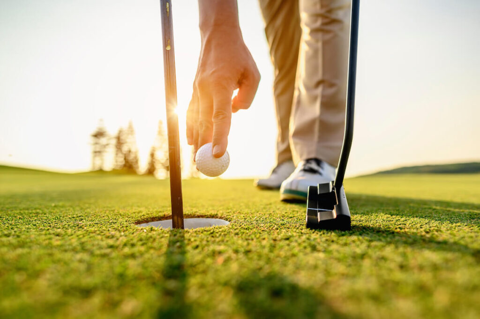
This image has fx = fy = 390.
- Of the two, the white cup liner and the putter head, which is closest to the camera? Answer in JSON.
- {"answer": "putter head"}
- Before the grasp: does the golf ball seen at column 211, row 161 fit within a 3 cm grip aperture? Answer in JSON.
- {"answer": false}
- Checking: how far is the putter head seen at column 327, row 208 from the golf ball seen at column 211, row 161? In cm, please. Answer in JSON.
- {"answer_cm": 15.5}
